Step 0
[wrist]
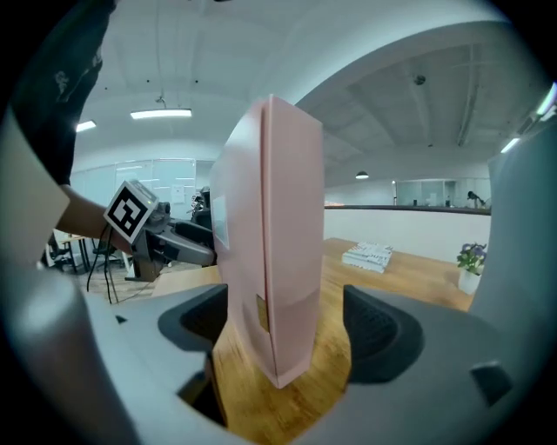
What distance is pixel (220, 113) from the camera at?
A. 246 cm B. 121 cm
A. 246 cm
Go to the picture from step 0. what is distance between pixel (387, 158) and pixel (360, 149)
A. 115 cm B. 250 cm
A. 115 cm
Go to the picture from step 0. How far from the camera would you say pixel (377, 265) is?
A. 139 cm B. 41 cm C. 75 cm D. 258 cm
B. 41 cm
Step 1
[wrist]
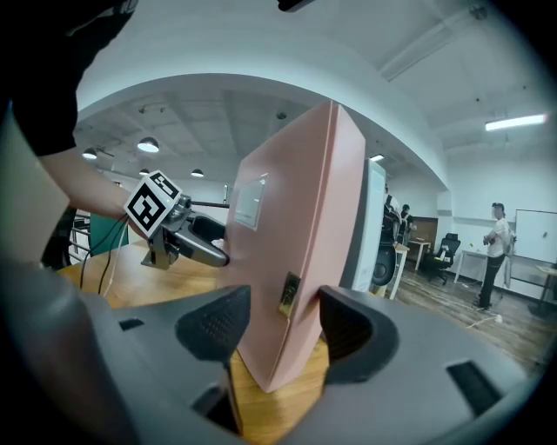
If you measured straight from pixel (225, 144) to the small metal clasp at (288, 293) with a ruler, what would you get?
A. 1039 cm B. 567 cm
B. 567 cm
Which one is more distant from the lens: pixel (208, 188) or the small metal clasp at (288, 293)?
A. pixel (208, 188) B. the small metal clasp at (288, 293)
A. pixel (208, 188)
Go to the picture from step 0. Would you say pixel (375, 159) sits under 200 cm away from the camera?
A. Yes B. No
B. No
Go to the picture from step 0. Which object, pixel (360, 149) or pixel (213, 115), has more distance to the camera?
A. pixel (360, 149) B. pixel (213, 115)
A. pixel (360, 149)
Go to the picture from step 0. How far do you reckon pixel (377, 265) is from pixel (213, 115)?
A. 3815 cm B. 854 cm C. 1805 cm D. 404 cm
D. 404 cm
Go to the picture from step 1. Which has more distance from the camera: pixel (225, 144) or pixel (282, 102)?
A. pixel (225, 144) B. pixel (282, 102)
A. pixel (225, 144)
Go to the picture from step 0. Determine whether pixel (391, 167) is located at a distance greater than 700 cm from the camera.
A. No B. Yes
A. No
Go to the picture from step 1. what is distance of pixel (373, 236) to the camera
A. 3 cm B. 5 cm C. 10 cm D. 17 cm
D. 17 cm
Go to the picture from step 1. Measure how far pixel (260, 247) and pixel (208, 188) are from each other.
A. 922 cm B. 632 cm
B. 632 cm
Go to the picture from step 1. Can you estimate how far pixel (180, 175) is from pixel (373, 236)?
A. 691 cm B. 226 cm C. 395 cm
A. 691 cm
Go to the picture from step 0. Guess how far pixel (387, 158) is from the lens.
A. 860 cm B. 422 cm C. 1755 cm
B. 422 cm
